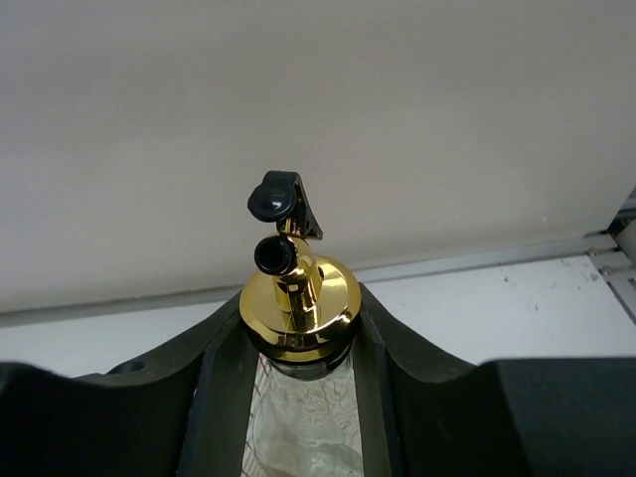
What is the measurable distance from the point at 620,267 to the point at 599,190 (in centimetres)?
11.4

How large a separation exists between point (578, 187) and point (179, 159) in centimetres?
44.4

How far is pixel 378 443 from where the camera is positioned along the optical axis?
7.8cm

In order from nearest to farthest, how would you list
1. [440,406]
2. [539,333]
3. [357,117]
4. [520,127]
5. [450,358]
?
[440,406]
[450,358]
[357,117]
[520,127]
[539,333]

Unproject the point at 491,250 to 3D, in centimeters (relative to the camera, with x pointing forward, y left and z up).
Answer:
(51.0, -22.3, -1.2)

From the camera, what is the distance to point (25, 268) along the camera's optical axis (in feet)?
1.438

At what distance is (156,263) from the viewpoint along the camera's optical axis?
0.459 metres

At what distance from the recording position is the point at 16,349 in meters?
0.447

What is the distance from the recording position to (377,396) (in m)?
0.078

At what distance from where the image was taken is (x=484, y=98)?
351 millimetres

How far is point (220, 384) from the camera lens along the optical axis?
8.4 centimetres

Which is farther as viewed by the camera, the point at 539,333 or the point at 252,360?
the point at 539,333

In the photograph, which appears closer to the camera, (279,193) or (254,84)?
(279,193)

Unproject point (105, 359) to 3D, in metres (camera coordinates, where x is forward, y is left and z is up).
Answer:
(0.435, 0.239, -0.132)

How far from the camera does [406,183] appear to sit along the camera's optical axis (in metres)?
0.415

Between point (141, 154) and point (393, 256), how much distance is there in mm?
312

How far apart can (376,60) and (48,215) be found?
0.346m
